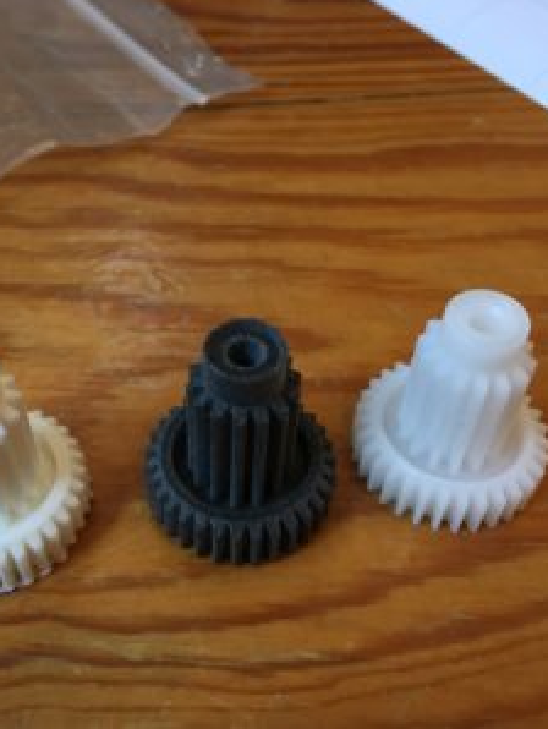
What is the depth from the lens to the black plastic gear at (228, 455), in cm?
14.5
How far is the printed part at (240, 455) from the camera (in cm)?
14.5
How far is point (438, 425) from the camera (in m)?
0.131
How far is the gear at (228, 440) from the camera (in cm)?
14.5
